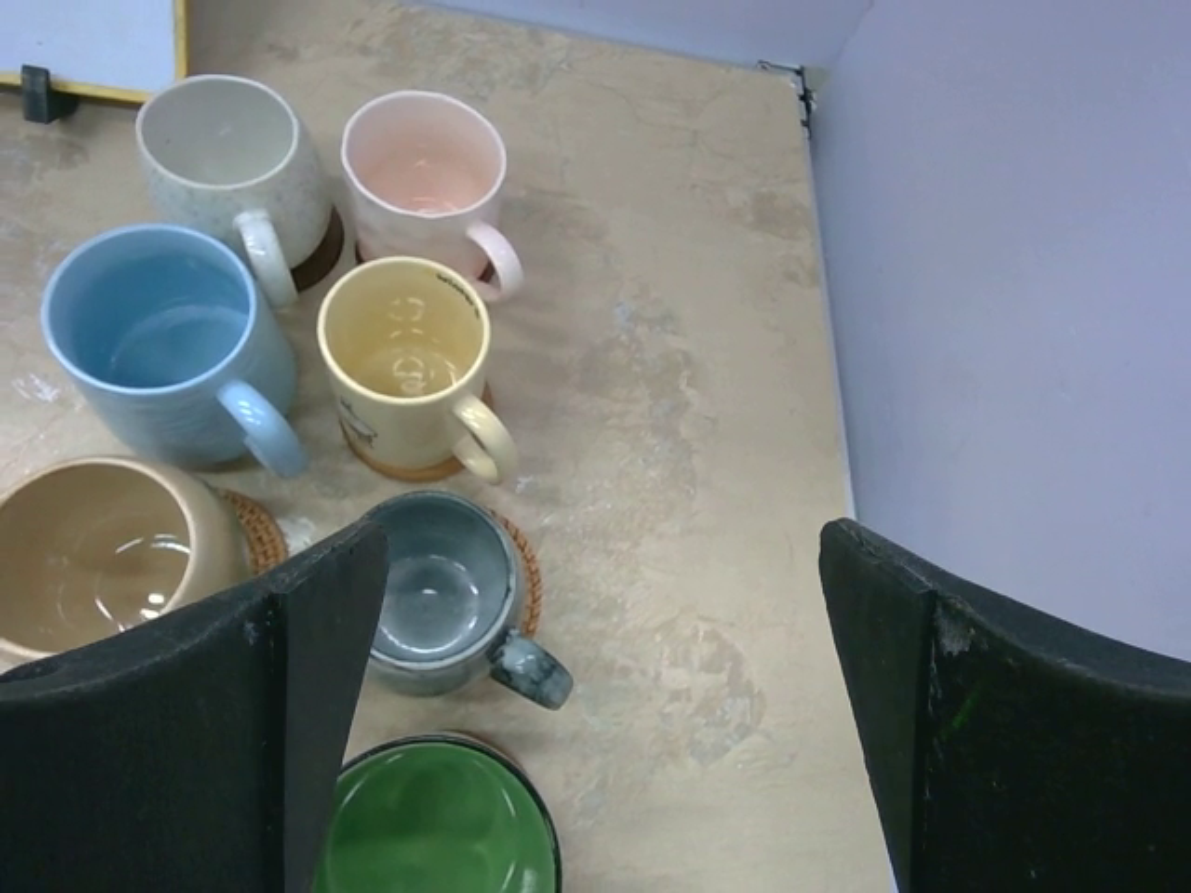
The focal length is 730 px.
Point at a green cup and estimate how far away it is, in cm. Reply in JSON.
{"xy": [440, 813], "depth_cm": 27.9}
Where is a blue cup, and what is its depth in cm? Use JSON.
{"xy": [159, 326], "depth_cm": 40.8}
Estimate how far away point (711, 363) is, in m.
0.504
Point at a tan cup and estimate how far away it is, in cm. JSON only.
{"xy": [402, 320], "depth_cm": 40.2}
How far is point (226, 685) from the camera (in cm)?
8.8
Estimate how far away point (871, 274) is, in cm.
54.3
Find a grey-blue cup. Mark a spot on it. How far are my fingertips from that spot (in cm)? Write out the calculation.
Where the fingertips would meet: at (602, 533), depth ~ 15.0 cm
Grey-blue cup: at (453, 605), depth ~ 39.6 cm
Ahead = object depth - fingertip depth = 39.6 - 15.0 = 24.6 cm
Right of the fingertips ~ -8.3 cm
Down from the fingertips ~ 6.5 cm
Straight-line distance = sqrt(ahead**2 + right**2 + down**2) = sqrt(24.6**2 + (-8.3)**2 + 6.5**2) = 26.8 cm
